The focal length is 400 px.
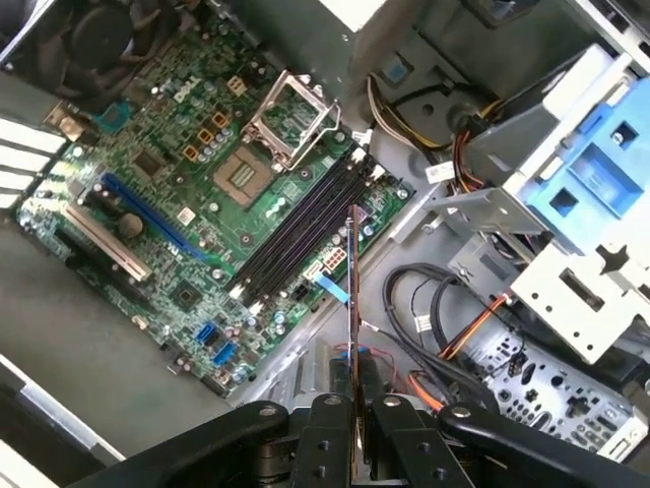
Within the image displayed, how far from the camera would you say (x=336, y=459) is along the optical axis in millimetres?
83

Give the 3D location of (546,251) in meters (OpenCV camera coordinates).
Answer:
(0.113, 0.002, 0.203)

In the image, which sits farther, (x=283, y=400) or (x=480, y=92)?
(x=480, y=92)

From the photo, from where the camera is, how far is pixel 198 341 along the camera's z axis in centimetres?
35.0

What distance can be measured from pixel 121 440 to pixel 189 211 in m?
0.181

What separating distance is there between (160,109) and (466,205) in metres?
0.260

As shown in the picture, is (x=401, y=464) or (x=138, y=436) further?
(x=138, y=436)

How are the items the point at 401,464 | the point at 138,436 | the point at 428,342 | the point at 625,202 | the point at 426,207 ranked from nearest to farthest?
the point at 401,464 → the point at 625,202 → the point at 138,436 → the point at 426,207 → the point at 428,342

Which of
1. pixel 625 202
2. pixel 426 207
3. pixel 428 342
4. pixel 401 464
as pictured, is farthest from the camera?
pixel 428 342

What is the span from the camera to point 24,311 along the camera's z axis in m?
0.269

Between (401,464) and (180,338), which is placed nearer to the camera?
(401,464)

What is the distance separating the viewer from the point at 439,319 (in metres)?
0.331

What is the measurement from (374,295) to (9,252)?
29.8 centimetres

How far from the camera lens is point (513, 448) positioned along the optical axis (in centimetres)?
9.1

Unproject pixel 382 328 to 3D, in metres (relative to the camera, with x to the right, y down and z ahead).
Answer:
(0.051, 0.073, 0.364)

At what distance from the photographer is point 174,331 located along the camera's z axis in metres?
0.350

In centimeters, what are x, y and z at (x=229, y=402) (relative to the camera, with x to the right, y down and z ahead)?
(-8.7, 13.8, 36.0)

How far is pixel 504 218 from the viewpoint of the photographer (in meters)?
0.236

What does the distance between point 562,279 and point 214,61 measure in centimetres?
30.6

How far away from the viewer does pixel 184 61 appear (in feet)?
1.104

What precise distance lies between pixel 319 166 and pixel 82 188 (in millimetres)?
203

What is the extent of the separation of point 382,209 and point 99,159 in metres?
0.246

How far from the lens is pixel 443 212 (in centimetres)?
33.1
